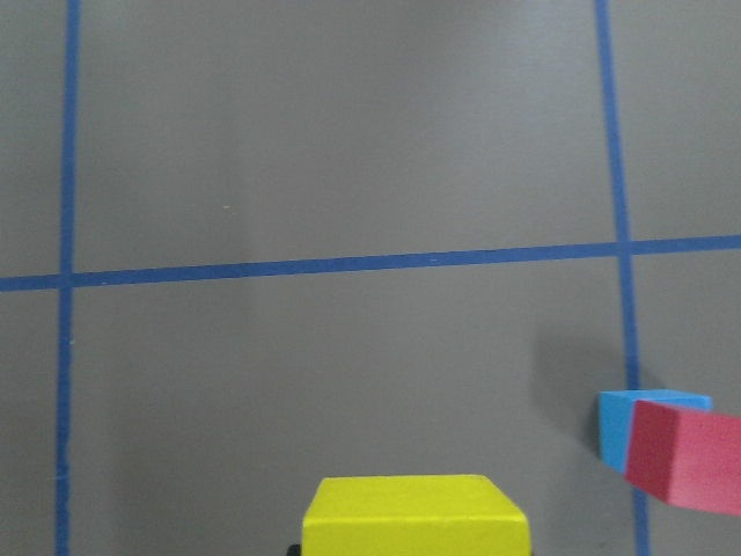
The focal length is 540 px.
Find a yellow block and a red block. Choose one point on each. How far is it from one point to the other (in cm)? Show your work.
Yellow block: at (413, 514), depth ≈ 13.3 cm
Red block: at (690, 469), depth ≈ 27.5 cm
Offset in the image plane ≈ 15.9 cm
Depth offset = 27.5 − 13.3 = 14.2 cm
Total distance = √(offset in the image plane² + depth offset²) = √(15.9² + 14.2²) = 21.3 cm
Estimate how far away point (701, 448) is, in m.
0.28
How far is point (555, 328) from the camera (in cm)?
38.1
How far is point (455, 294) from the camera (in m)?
0.38
